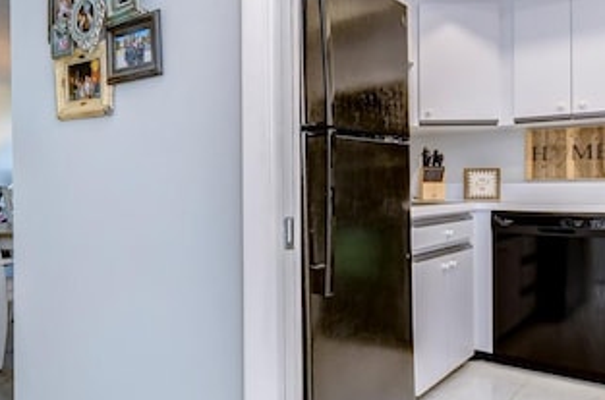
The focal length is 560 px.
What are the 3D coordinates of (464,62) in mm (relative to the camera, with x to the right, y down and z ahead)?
(966, -860, 3643)

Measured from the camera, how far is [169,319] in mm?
1510

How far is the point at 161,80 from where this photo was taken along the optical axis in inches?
58.4

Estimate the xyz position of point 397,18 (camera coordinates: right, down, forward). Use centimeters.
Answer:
(33, -67, 209)

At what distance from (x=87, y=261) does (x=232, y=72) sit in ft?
2.58

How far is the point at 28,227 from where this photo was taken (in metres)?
1.87

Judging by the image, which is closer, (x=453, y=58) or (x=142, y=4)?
(x=142, y=4)

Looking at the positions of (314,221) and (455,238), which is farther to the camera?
(455,238)

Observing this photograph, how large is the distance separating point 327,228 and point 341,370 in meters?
0.46

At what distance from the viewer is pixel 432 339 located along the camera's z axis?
2.86 m

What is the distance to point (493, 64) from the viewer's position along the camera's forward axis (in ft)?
12.0

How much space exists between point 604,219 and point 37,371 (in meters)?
2.79

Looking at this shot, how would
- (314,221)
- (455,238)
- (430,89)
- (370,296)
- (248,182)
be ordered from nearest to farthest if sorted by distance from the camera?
(248,182), (314,221), (370,296), (455,238), (430,89)

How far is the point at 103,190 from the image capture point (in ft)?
5.34

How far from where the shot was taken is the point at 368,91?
188 cm

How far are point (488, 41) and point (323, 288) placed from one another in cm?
260

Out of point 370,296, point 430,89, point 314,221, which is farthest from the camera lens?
point 430,89

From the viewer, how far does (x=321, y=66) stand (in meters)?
1.62

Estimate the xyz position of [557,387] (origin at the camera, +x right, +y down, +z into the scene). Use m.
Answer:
(1.24, 0.93, 3.19)

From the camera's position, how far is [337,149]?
5.56 ft

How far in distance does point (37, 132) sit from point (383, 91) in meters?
1.22

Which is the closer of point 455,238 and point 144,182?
point 144,182

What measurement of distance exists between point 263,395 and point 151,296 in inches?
16.4
